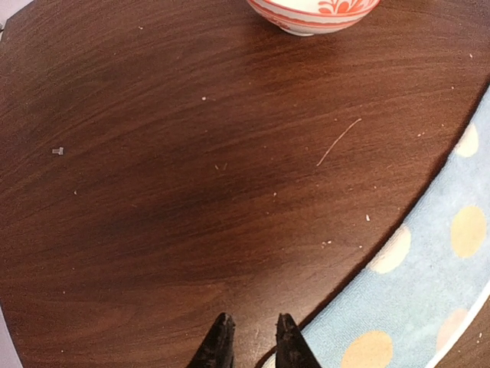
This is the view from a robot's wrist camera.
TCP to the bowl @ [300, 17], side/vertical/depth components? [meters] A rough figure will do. 0.03 m to the right / 0.13 m up / 0.11 m forward
